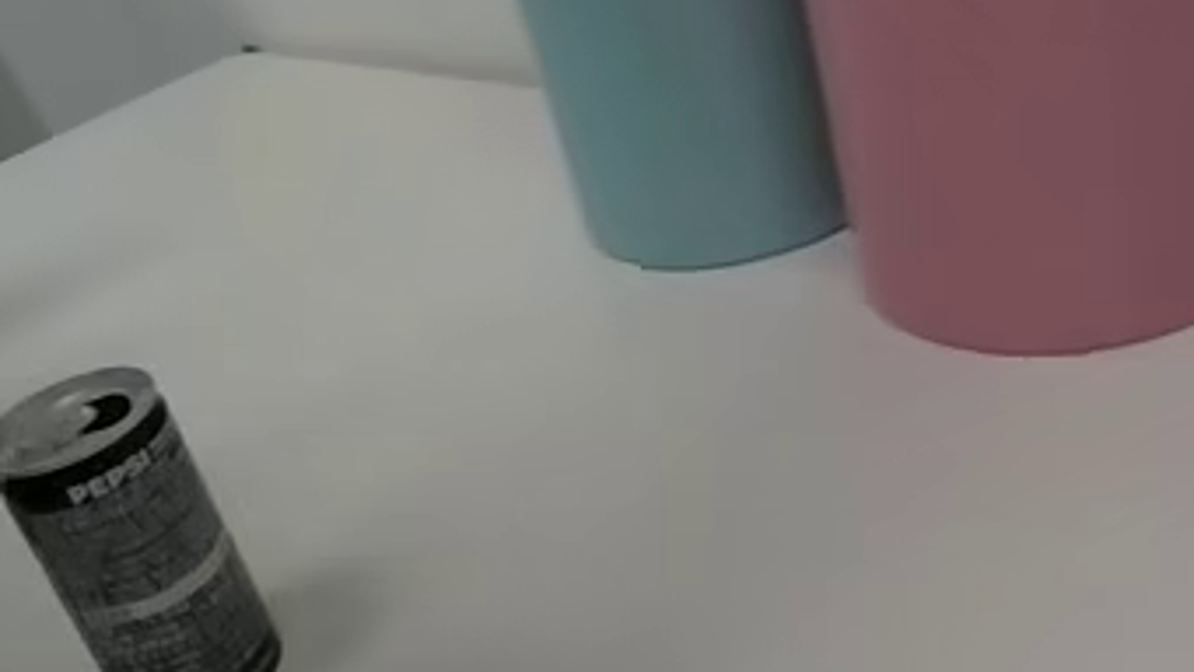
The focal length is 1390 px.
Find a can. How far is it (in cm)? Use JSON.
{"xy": [103, 488], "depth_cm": 37.3}
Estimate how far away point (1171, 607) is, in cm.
36.3
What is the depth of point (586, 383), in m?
0.544
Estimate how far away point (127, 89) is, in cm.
141.2
